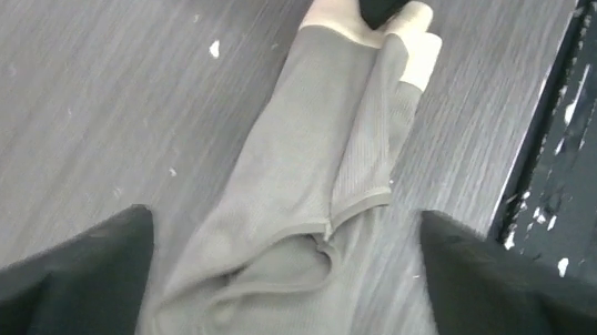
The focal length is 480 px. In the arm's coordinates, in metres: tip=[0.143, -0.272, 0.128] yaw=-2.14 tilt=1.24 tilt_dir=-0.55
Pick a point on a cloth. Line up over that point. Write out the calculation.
Cloth: pixel (249, 318)
Where the gripper would land: (298, 268)
Offset right in the picture ≈ -0.026 m
Offset up in the picture ≈ -0.025 m
Picture right, in the arm's axes = (cos(yaw), sin(yaw)) = (cos(-2.14), sin(-2.14)) = (-0.539, -0.842)
Picture up, in the arm's axes = (-sin(yaw), cos(yaw)) = (0.842, -0.539)
Move = offset right · picture right + offset up · picture up = -0.026 · (-0.539, -0.842) + (-0.025) · (0.842, -0.539) = (-0.007, 0.035) m
Target = tip + move = (0.143, -0.272) + (-0.007, 0.035) = (0.136, -0.237) m
Distance to move = √((-0.007)² + 0.035²) = 0.036 m
Lined up to begin with (within 0.02 m)? 0.036 ≥ 0.02, so no
